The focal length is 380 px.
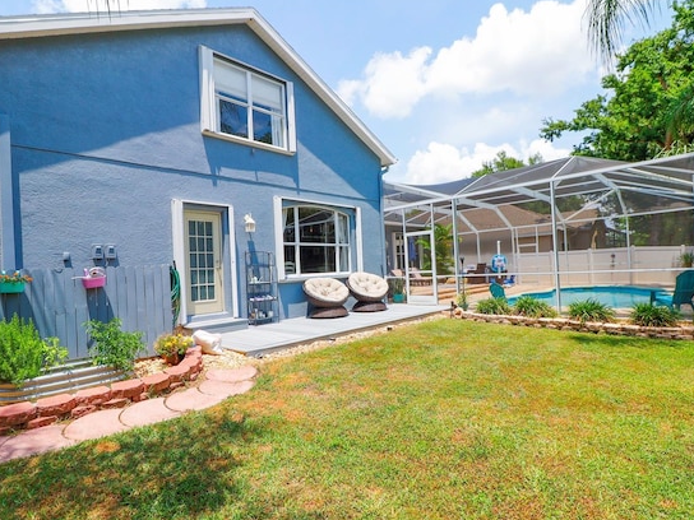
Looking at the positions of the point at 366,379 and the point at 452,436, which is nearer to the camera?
the point at 452,436

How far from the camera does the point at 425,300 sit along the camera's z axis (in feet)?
38.7

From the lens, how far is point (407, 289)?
458 inches

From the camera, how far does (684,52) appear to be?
16.6 meters

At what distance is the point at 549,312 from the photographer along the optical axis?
838cm

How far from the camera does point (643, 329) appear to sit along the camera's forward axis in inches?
267

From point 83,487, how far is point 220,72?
26.6 ft

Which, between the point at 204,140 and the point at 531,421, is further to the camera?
the point at 204,140

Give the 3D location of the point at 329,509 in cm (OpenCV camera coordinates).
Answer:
(-11, 160, 242)

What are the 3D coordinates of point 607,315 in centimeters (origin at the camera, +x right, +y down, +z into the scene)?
(542, 115, 754)

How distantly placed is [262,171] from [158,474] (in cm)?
707

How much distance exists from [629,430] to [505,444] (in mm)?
1194

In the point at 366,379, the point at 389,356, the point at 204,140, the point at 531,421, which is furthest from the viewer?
the point at 204,140

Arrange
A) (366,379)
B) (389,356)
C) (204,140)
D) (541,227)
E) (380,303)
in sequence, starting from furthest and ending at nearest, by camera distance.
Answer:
(541,227) > (380,303) > (204,140) > (389,356) > (366,379)

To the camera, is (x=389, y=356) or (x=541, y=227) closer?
(x=389, y=356)

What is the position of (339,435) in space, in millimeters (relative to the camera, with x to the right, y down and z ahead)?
(-56, 1593, 3417)

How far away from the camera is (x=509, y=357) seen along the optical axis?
5761mm

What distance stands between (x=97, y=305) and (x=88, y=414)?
1896 millimetres

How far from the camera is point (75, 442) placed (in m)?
3.53

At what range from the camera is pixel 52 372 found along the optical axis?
15.3ft

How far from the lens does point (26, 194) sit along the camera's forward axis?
5828 mm

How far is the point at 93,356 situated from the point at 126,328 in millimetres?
638

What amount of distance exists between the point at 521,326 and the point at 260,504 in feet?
24.1
